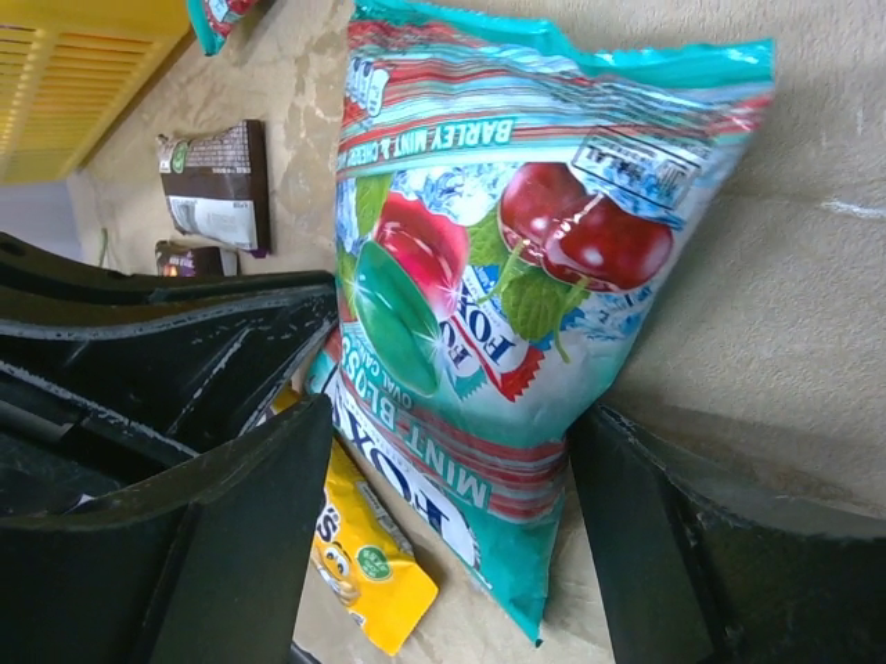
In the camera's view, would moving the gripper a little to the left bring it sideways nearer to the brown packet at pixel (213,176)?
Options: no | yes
yes
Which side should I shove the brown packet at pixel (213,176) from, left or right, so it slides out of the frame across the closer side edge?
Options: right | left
right
